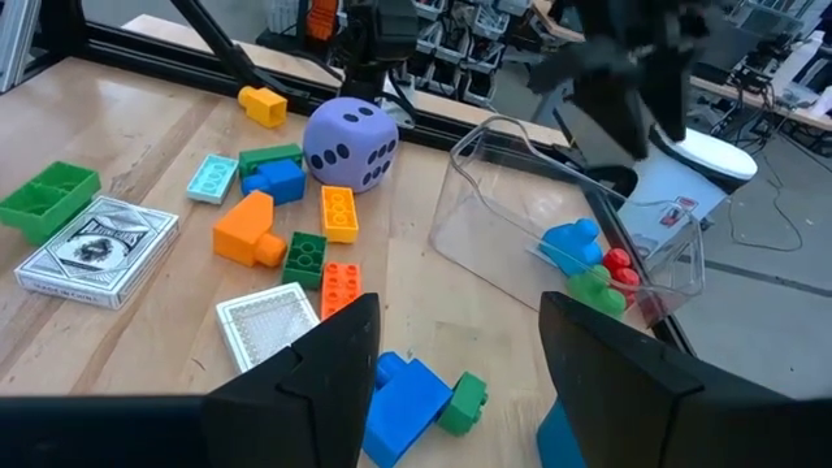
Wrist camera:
(1) If the next step is grabbing the purple die at pixel (x=351, y=135), which way, right or left in the camera image, should the gripper head?
Solution: left
(2) Sorting detections by x descending, would the blue brick at pixel (x=278, y=180) come after or before an object sitting exactly at the image centre?
Solution: after
